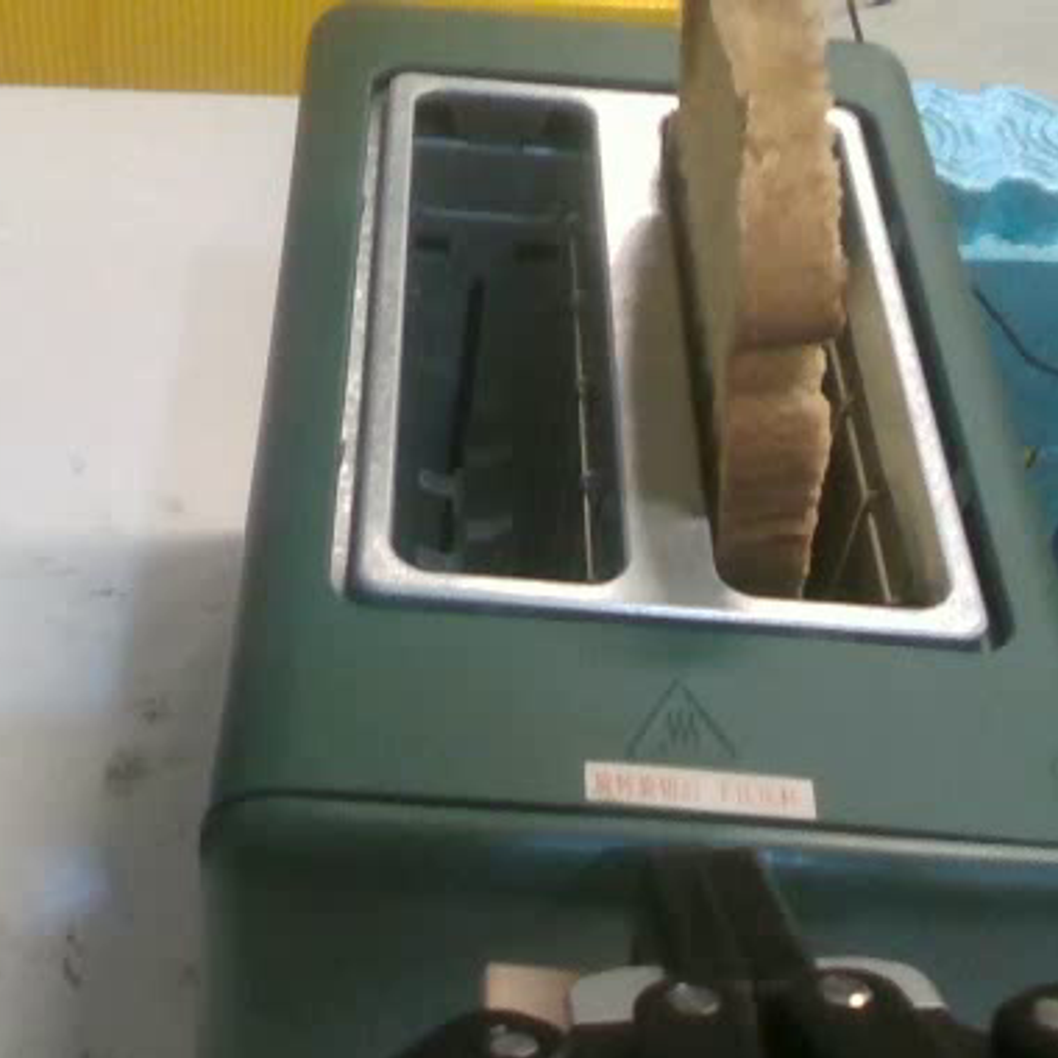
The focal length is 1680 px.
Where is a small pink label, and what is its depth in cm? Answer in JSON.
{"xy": [705, 792], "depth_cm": 22.2}
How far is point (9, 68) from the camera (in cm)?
78.2
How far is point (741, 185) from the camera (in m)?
0.237
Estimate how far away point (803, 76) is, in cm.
24.4
